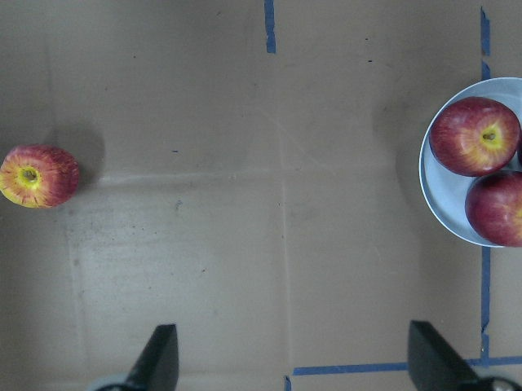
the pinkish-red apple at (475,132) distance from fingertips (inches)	11.6
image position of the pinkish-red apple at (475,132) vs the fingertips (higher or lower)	higher
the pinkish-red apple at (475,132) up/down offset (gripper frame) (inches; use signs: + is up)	3.8
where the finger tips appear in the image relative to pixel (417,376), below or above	above
